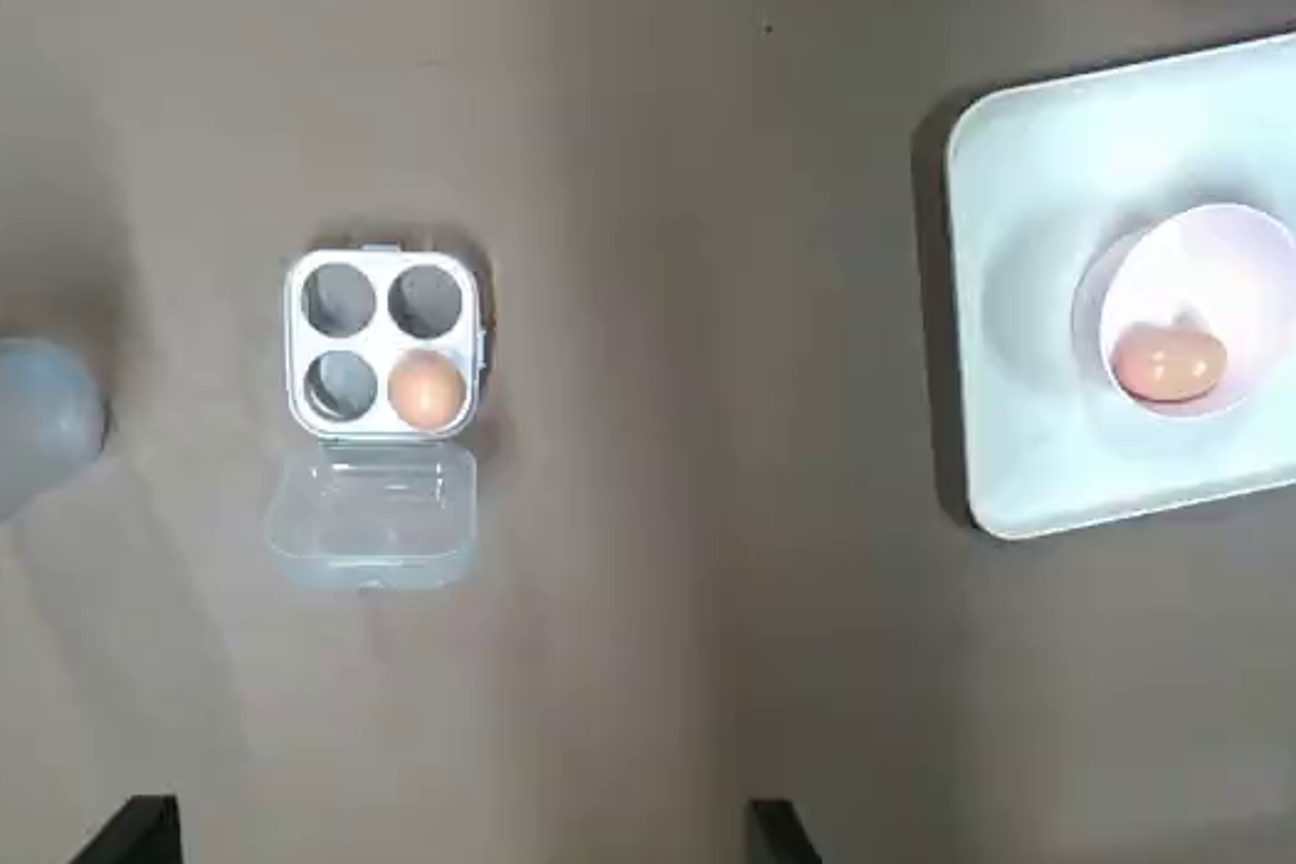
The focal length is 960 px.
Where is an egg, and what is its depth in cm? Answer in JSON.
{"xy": [1163, 364], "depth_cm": 54.6}
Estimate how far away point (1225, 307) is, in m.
0.556
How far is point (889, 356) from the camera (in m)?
0.570
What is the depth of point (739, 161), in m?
0.537
